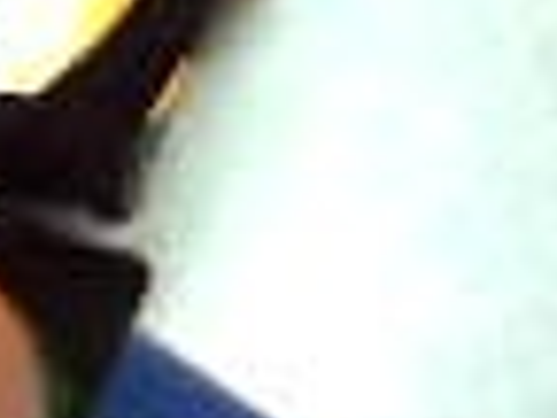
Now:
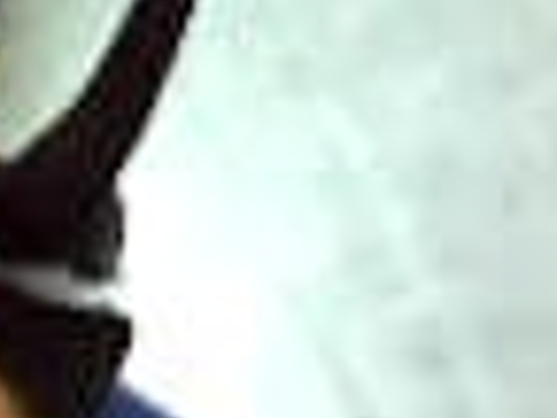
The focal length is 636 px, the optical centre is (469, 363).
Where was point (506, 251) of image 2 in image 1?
[480, 416]
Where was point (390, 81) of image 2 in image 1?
[396, 290]
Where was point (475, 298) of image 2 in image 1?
out of view
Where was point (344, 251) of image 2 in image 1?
out of view
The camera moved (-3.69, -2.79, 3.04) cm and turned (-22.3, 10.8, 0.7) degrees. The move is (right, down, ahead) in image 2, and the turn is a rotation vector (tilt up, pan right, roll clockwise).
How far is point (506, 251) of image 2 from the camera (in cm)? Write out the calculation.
In image 1: (480, 416)
Lens distortion: small
Corrected for the turn = (480, 416) rotated by (22.3, -10.8, -0.7) degrees = (354, 161)
Shift in x = 354 − 506 = -152 px
Pixels from centre = 354 − 469 = -115 px
Depth = (focal length × move right − pixels from centre × move ahead) / shift = (636 × (-3.69) − (-115) × 3.04) / (-152) = (-2346.84 − (-349.6)) / (-152) = -1997.24 / (-152) = 13.1 cm
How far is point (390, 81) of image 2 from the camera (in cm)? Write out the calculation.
In image 1: (396, 290)
Lens distortion: too large to triangulate
Depth ≈ 12.1 cm
